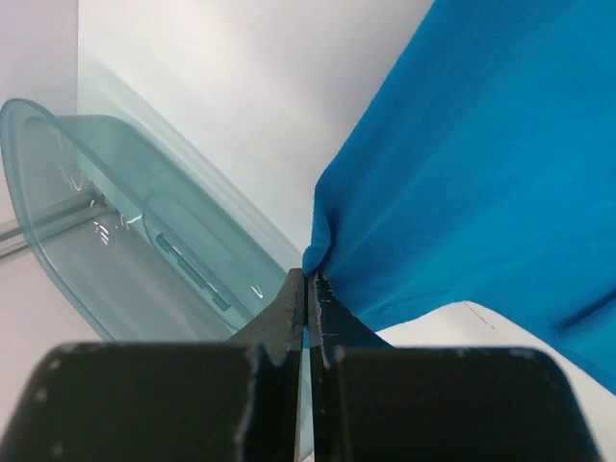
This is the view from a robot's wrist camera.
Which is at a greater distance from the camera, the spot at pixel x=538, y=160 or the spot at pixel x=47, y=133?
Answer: spot at pixel x=47, y=133
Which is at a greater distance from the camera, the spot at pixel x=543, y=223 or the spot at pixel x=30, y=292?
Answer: spot at pixel x=30, y=292
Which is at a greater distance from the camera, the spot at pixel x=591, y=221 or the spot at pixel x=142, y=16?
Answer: spot at pixel x=142, y=16
